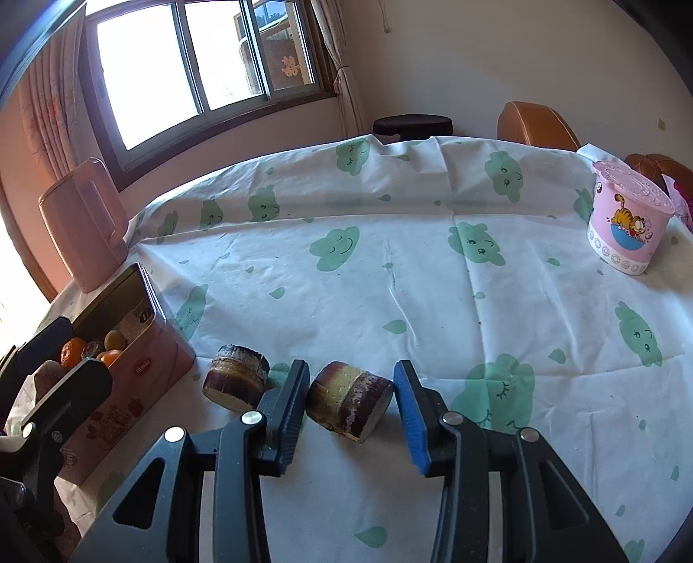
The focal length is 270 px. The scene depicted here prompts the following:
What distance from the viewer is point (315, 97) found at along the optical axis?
5.175 feet

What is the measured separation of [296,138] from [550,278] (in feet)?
6.089

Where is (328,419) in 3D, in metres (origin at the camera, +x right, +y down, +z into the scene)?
(-0.009, 0.051, 0.103)

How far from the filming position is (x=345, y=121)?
1879 millimetres

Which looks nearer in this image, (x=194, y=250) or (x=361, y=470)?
(x=361, y=470)

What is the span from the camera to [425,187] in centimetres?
25.2

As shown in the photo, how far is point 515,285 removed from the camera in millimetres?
167

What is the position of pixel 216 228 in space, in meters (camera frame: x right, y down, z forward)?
(-0.179, -0.094, 0.318)

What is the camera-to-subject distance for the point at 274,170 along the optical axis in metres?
0.305

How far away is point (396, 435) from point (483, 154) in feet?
0.954

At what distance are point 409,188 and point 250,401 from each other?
0.242 m

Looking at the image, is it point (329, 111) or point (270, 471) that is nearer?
point (270, 471)

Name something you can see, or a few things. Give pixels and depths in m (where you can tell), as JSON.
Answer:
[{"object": "worktop", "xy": [433, 282], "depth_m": 0.183}, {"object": "pink metal tin", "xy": [130, 368], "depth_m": 0.128}, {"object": "electric kettle", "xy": [85, 230]}, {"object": "lidded pink cartoon-cat mug", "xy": [628, 221]}]

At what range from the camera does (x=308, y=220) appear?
0.929ft

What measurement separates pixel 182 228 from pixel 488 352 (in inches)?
16.37

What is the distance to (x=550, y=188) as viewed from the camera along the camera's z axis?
218mm

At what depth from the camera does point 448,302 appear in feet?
0.546

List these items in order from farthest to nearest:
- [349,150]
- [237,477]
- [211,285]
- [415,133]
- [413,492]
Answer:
[415,133], [349,150], [211,285], [413,492], [237,477]
